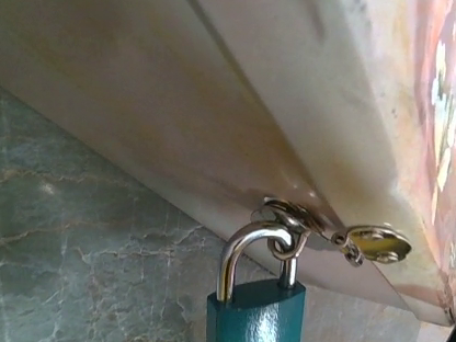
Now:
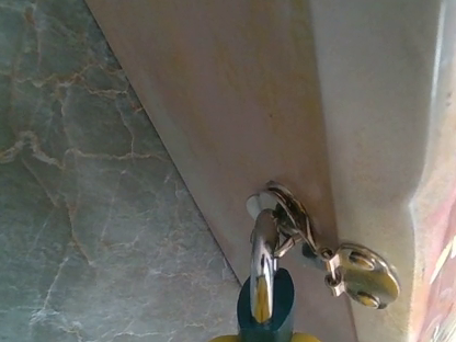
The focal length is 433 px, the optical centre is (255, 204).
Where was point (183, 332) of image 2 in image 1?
out of view
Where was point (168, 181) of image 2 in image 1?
[65, 249]
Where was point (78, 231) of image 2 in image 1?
out of view
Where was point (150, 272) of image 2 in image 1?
out of view
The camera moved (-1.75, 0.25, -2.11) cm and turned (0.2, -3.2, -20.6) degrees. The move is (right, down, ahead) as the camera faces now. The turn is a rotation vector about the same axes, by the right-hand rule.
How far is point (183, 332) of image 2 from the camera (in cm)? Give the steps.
In image 1: out of view, so can't triangulate
Estimated depth ~ 18.2 cm
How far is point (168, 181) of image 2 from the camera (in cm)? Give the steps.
In image 1: (65, 249)
Lens distortion: small
Corrected for the turn = (65, 249) rotated by (-0.2, 3.2, 20.6) degrees = (89, 186)
Shift in x = 89 - 168 = -79 px
Pixels from centre = 89 - 255 = -166 px
Depth = (focal length * move right - pixels from centre * move ahead) / shift = (433 * (-1.75) - (-166) * (-2.11)) / (-79) = (-757.75 - 350.26) / (-79) = -1108.01 / (-79) = 14.0 cm
